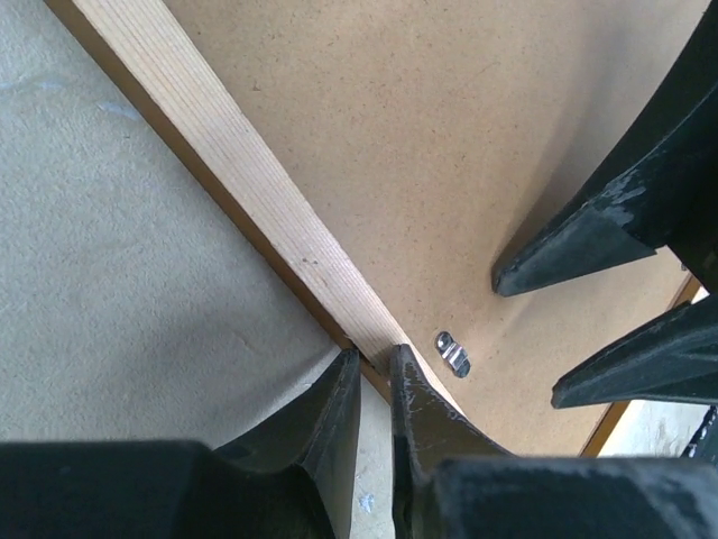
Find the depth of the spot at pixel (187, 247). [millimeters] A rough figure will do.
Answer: 131 mm
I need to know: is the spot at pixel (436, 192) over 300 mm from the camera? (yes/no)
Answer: no
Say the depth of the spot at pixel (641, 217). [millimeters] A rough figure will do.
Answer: 166 mm
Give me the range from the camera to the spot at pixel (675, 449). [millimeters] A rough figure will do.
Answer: 336 mm
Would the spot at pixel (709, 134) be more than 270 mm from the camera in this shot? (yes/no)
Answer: no
